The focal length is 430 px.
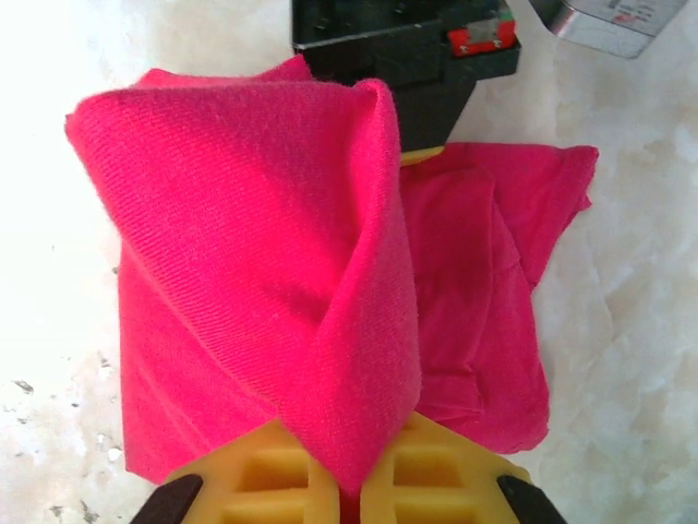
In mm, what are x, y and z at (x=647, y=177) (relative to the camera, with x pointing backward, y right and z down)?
(-260, 183, -55)

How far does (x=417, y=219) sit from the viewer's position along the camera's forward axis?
0.748ft

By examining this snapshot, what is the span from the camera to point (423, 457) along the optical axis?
0.07 metres

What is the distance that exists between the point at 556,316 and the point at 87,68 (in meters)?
0.29

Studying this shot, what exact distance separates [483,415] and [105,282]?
0.709 ft

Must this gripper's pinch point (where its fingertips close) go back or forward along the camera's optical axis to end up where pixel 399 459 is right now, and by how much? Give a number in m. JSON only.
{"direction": "back", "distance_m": 0.023}

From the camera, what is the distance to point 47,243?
0.20 meters

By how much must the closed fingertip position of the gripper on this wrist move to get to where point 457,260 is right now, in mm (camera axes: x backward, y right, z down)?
(-141, 58, -39)

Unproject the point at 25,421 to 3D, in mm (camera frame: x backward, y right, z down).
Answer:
(-217, -165, 79)

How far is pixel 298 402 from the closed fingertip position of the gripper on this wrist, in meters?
0.03

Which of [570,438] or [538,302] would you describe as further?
[570,438]

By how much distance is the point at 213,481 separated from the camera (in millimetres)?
62

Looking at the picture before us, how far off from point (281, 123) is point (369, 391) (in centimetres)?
4.6

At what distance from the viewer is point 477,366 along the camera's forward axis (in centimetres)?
24.6

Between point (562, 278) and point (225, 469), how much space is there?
9.77 inches

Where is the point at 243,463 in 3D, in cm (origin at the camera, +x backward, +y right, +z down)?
(-6.8, -1.7, 3.1)

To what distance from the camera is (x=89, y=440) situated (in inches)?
8.86

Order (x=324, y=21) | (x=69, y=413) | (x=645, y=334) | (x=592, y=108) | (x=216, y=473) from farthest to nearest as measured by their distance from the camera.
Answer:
(x=645, y=334) → (x=592, y=108) → (x=69, y=413) → (x=324, y=21) → (x=216, y=473)

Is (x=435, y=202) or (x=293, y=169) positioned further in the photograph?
(x=435, y=202)

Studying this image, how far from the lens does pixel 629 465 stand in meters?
0.30

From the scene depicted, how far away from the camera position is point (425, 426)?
0.08m

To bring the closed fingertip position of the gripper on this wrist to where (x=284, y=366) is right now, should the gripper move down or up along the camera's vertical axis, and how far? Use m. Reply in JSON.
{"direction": "up", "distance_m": 0.020}

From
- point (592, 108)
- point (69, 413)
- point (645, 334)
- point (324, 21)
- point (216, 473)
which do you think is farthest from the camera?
point (645, 334)

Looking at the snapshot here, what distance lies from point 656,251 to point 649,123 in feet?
0.26

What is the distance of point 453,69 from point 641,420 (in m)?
0.29

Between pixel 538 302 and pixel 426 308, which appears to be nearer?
pixel 426 308

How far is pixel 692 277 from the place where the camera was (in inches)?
11.04
